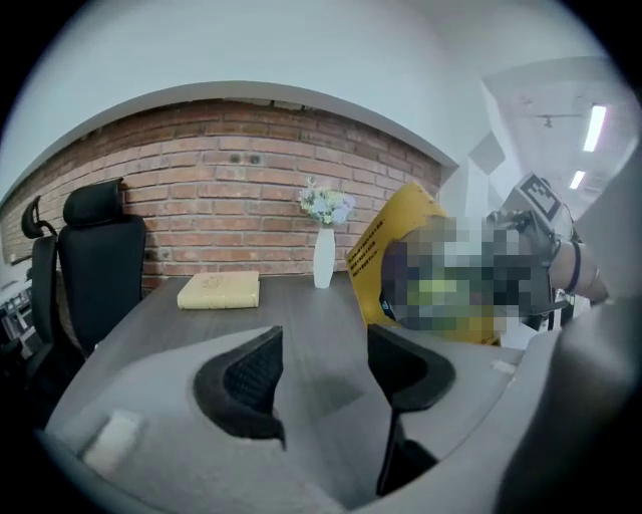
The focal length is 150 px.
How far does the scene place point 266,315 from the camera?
1.197 feet

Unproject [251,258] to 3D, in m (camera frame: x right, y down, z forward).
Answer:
(-0.285, 0.017, 0.559)

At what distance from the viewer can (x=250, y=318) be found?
34.4cm

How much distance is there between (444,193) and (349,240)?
744mm

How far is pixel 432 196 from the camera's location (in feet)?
2.649

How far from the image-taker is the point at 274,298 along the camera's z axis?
1.466 ft

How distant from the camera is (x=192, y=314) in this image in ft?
1.006

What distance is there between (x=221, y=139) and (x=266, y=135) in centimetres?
16.7

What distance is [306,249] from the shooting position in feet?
2.055

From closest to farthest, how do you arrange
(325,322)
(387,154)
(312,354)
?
(312,354) → (325,322) → (387,154)

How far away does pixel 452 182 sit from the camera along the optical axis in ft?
2.367

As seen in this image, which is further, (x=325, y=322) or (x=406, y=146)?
(x=406, y=146)

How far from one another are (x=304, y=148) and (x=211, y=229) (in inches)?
18.47

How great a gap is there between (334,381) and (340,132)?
803mm

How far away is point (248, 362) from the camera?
5.4cm

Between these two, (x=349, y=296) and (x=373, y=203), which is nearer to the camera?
(x=349, y=296)

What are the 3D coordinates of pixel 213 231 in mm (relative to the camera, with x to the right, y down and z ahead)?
(-411, -85, 486)

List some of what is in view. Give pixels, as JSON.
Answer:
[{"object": "black chair", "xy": [94, 262]}]
